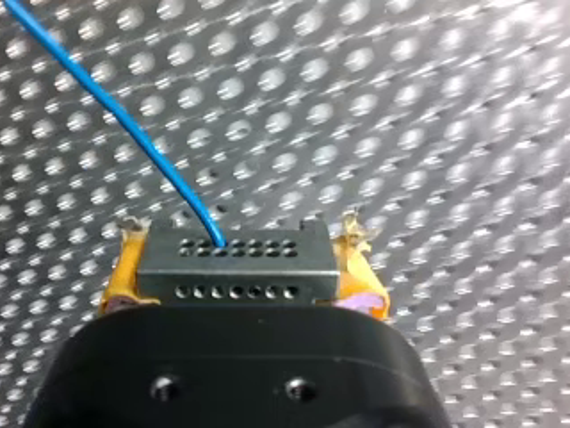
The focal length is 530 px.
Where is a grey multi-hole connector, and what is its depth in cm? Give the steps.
Location: (275, 264)
Edges: (141, 263), (335, 263)
Apparent size = 335 - 141 = 194 px
True size ≈ 4.2 cm
Depth = focal length * true size / apparent size = 530 * 4.2 / 194 = 11.5 cm
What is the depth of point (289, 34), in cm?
24.4
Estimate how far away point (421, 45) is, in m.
0.237
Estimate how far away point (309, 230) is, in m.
0.125
